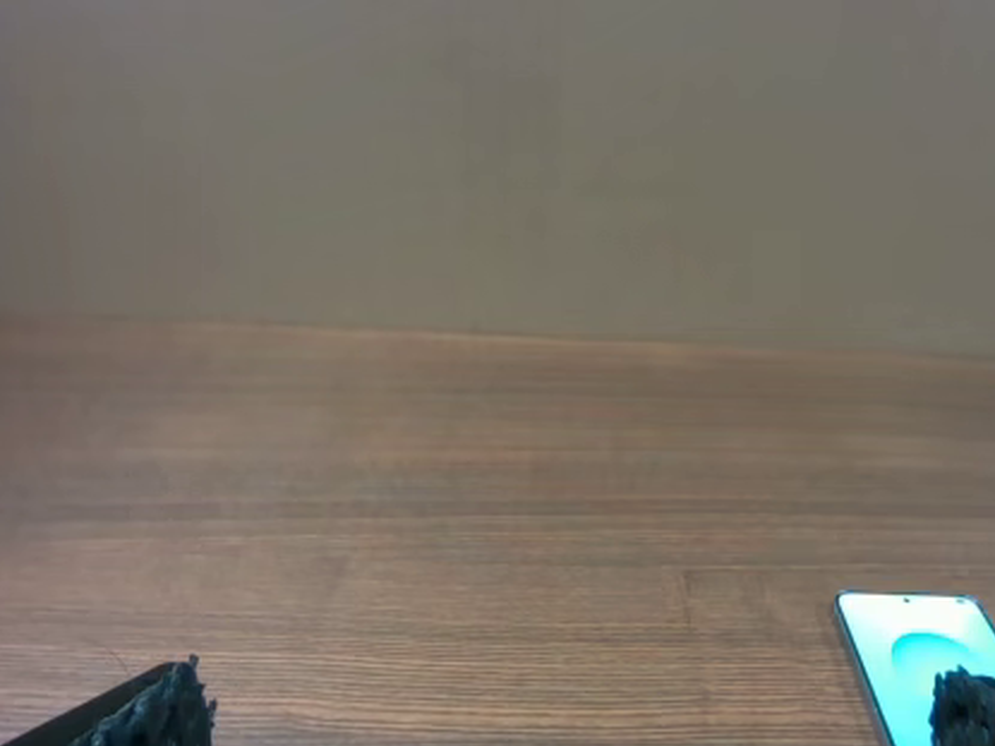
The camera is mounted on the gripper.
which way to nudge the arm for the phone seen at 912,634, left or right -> right
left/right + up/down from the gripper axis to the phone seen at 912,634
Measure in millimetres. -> right by 142 and down by 154
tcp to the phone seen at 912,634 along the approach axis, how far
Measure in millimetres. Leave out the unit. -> 194
